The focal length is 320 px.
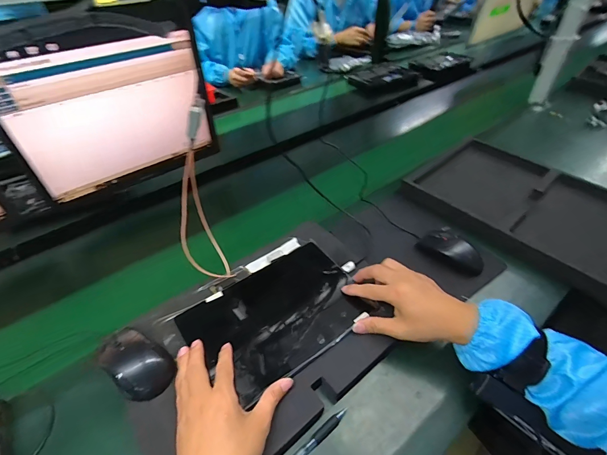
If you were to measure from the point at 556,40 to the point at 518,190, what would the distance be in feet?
1.567

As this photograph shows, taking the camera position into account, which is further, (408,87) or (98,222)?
(408,87)

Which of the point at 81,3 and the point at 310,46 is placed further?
the point at 310,46

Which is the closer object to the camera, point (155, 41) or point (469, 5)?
point (155, 41)

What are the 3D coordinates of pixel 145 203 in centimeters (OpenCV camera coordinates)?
(-39.1, -6.0, 80.3)

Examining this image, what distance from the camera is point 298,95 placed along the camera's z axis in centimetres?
127.4

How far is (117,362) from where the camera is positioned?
0.403 metres

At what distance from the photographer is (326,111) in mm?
1293

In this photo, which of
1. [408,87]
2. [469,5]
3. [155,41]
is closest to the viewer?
[155,41]

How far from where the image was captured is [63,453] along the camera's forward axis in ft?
1.206

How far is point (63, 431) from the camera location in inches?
14.91

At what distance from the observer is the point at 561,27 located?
2.758 ft

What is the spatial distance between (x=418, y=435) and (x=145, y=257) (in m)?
0.735

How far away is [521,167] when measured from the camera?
78.1 centimetres

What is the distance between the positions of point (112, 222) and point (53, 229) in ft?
0.382

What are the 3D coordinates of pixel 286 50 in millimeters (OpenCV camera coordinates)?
(-73, -757, 1388)

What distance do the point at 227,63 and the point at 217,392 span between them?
1333 millimetres

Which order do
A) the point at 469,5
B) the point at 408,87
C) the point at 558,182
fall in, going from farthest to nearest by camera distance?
1. the point at 469,5
2. the point at 408,87
3. the point at 558,182

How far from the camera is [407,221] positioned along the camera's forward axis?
72.7 cm

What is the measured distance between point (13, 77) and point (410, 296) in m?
0.669

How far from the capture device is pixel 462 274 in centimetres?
56.2

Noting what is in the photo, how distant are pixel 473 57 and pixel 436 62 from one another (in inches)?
6.89

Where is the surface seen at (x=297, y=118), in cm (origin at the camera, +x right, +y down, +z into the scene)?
(-2.3, -44.4, 132.0)
